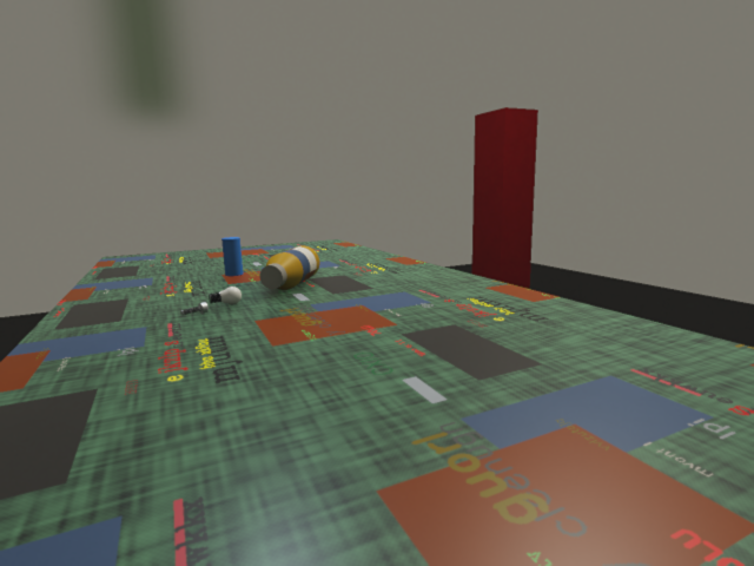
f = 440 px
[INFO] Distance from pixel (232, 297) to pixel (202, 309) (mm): 38
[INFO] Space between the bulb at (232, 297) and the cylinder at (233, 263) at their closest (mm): 173
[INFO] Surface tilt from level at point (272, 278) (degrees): 90
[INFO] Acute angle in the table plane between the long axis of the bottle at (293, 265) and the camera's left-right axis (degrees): 79
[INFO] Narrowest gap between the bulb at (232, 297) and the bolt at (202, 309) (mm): 13
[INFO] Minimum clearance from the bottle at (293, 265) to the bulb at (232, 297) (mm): 35
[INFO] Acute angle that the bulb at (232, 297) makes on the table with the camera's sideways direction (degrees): 30
